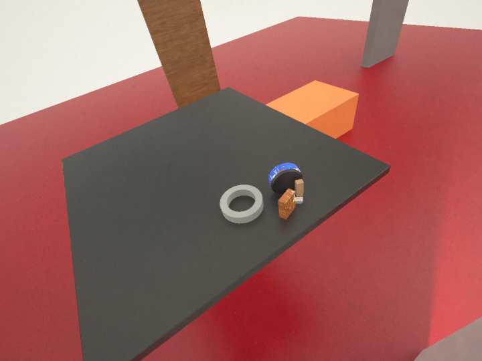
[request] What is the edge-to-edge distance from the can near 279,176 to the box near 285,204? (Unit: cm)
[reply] 3.5
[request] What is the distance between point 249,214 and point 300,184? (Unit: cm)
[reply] 14.9
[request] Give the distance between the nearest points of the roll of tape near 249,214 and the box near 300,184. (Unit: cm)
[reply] 8.8
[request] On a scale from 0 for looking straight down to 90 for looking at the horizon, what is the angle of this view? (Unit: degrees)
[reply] 47
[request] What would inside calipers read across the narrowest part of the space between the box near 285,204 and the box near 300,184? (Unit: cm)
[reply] 3.1
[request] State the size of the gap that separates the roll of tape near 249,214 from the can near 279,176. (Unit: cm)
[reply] 3.0
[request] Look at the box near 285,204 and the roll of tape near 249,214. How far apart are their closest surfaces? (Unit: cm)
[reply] 4.8
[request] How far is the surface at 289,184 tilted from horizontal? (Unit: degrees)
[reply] 90
